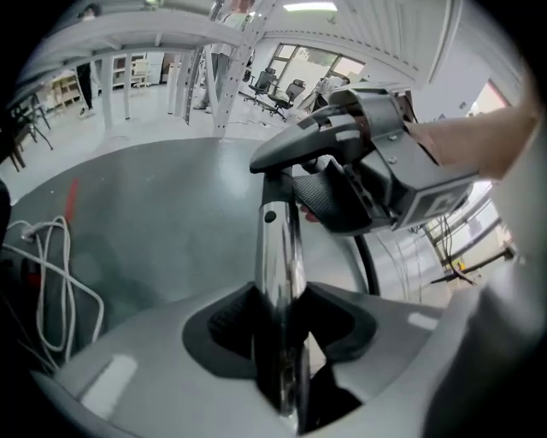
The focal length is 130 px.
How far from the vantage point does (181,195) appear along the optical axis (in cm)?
22.8

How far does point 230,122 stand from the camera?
1381mm

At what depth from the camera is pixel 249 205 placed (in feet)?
0.959

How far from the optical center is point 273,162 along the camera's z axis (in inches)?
4.58

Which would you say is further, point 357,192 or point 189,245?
point 189,245

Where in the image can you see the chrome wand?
(280, 256)

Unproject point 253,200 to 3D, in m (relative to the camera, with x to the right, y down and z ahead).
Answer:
(-0.058, -0.046, 0.307)

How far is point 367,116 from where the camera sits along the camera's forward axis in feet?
0.233

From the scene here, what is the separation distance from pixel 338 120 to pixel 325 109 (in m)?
0.019

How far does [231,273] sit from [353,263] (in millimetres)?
334

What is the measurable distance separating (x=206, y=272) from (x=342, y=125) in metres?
0.250

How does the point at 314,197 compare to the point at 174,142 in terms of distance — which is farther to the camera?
the point at 174,142

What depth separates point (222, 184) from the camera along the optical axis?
0.959 feet

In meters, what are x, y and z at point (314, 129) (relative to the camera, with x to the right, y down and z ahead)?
(0.031, -0.077, 0.095)

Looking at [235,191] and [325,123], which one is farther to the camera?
[235,191]

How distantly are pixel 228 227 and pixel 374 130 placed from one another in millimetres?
251

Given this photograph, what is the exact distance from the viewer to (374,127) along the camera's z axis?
70 millimetres

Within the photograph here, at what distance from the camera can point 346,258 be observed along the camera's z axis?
337mm
